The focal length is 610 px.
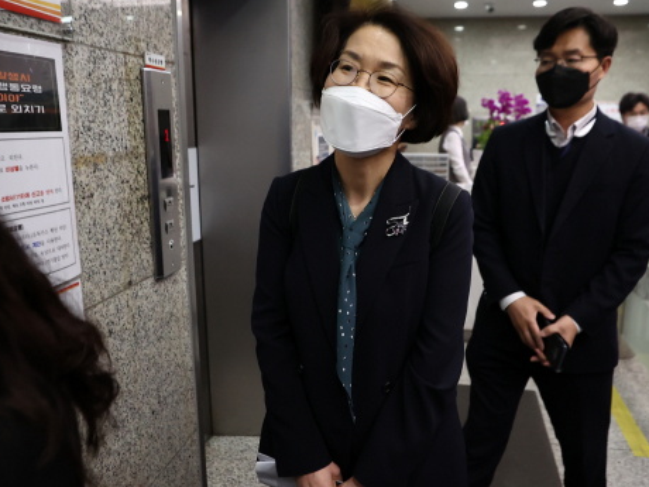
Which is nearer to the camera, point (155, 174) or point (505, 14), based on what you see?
point (155, 174)

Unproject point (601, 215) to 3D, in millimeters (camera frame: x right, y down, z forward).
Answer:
(849, -86, 1840)

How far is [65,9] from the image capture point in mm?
1189

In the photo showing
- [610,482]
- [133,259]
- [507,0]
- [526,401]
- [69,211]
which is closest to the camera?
[69,211]

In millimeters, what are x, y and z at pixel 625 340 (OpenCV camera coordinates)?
(2072, 670, 4100)

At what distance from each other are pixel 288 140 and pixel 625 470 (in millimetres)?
2121

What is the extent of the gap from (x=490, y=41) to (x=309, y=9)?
6661mm

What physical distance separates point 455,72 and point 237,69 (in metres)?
1.56

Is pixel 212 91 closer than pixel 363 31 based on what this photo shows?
No

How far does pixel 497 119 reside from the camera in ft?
14.9

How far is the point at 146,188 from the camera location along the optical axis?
59.5 inches

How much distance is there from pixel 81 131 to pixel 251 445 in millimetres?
2087

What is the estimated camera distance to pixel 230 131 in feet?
9.08

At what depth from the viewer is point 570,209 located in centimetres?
183

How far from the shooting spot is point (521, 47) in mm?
8879

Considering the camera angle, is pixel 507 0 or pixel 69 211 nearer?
pixel 69 211

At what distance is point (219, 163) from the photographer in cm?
280

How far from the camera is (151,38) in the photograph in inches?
59.8

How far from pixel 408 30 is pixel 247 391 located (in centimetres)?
213

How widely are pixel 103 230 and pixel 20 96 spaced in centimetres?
35

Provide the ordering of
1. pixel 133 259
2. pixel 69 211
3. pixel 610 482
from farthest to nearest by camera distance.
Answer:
pixel 610 482 > pixel 133 259 > pixel 69 211

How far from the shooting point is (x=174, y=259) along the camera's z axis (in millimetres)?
1631

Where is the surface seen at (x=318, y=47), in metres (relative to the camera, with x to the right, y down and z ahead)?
(-0.01, -0.46, 1.46)
